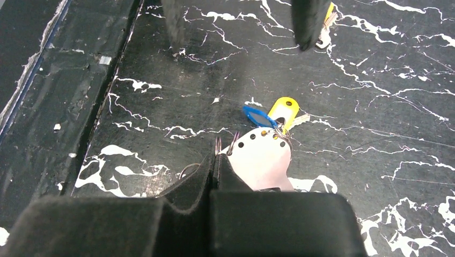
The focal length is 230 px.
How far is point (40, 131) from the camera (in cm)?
19.6
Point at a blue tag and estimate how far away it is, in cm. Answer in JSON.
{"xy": [256, 115], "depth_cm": 19.1}
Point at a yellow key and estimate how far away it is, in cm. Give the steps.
Pixel: (285, 109)
Edge pixels: (273, 106), (293, 119)
Size in the image = √((293 - 273)² + (119 - 106)²) = 24 px
Actual size ≈ 2.1 cm
Distance = focal length · actual size / size in the image = 230 · 2.1 / 24 = 20.1 cm
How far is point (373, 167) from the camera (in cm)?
20.9
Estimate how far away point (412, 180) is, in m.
0.21
